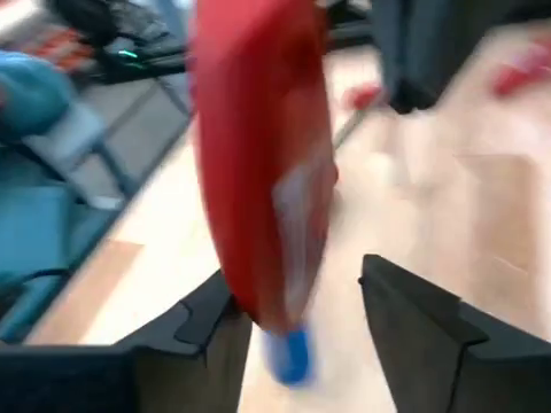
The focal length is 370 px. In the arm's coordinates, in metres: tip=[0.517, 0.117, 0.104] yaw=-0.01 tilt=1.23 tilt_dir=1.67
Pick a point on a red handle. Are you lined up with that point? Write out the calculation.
Red handle: pixel (261, 172)
Where the gripper would land, going straight down: (363, 403)
Gap right in the image ≈ 0.003 m
Gap up in the image ≈ -0.022 m, ignoring height (the point only appears above the landing spot because of the viewpoint)
Image right, in the arm's axes = (cos(yaw), sin(yaw)) = (cos(-0.01), sin(-0.01)) = (1.000, -0.010)
Image up, in the arm's axes = (-sin(yaw), cos(yaw)) = (0.010, 1.000)
Move = gap right * image right + gap up * image up = 0.003 * (1.000, -0.010) + (-0.022) * (0.010, 1.000) = (0.003, -0.022) m
Goal = tip + move = (0.517, 0.117) + (0.003, -0.022) = (0.520, 0.095) m
Length of the move = sqrt(0.003^2 + (-0.022)^2) = 0.022 m
Lined up (within 0.02 m)? 0.022 >= 0.02, so no
